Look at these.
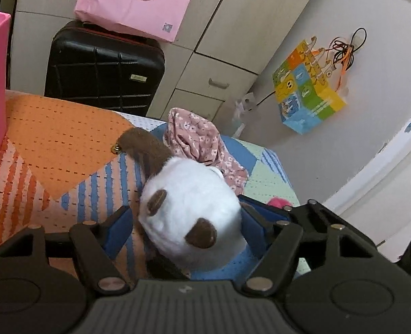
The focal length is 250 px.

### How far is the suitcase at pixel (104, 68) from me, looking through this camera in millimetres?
632 mm

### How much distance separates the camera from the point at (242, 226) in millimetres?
149 mm

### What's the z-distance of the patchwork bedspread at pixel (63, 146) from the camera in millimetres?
200 mm

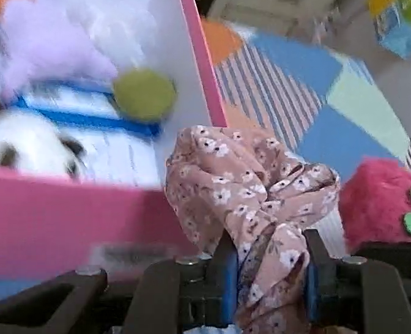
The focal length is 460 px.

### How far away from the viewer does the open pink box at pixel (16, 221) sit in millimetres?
209 mm

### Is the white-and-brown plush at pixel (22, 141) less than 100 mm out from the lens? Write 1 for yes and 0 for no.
0

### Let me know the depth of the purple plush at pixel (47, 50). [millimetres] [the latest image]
323 mm

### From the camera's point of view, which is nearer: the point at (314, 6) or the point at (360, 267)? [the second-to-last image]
The point at (360, 267)

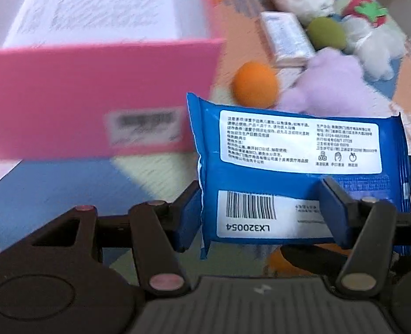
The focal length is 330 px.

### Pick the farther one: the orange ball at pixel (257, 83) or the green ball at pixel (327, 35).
The green ball

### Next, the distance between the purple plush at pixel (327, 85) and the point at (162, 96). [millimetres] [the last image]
157 mm

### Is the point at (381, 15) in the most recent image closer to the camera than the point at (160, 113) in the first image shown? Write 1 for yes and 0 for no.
1

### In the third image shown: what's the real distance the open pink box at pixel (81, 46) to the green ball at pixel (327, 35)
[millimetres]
275 mm

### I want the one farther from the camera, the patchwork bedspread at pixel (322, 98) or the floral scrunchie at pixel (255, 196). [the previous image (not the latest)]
The patchwork bedspread

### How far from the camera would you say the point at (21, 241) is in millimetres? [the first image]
71 mm

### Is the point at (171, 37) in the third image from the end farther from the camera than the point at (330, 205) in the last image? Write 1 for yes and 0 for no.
1

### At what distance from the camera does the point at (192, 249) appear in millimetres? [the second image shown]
263 mm

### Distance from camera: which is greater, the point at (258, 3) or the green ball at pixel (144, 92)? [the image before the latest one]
The point at (258, 3)

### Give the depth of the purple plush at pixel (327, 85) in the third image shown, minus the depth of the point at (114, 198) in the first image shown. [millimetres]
72 mm

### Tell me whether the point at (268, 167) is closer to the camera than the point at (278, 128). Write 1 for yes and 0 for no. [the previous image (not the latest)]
1

